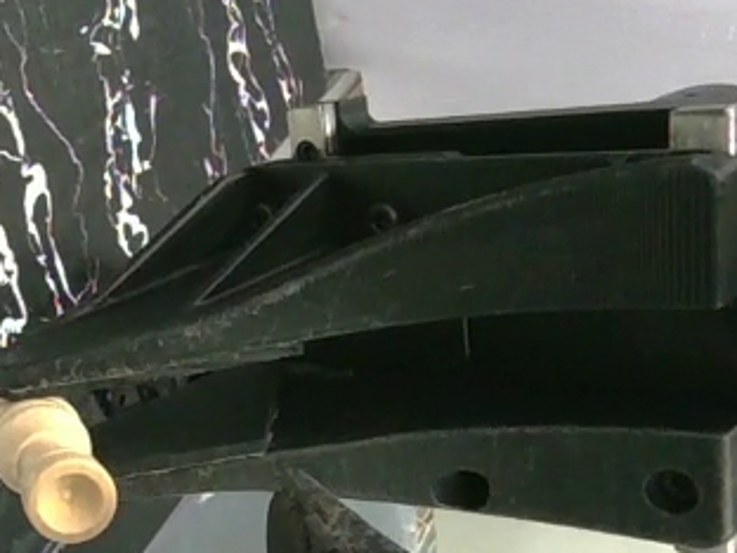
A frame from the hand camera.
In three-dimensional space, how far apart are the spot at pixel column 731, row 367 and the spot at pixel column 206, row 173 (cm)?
47.2 cm
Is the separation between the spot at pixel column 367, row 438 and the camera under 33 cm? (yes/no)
Yes
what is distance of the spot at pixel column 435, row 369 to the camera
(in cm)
19.6 cm
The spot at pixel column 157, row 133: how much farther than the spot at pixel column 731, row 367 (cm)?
38.5 cm
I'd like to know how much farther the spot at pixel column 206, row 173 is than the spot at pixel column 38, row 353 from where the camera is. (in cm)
44.8 cm
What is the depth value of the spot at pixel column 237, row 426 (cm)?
18.5 cm
